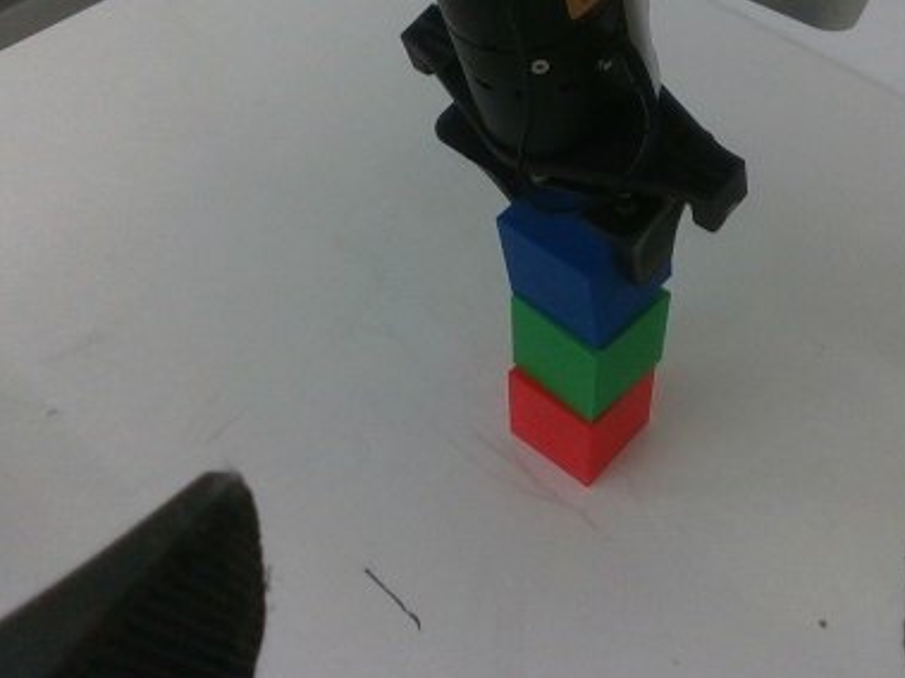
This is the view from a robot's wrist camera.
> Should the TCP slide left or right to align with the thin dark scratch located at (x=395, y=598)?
Looks like left.
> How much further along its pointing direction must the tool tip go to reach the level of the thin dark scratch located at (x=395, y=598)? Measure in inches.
Around 11.7 inches to go.
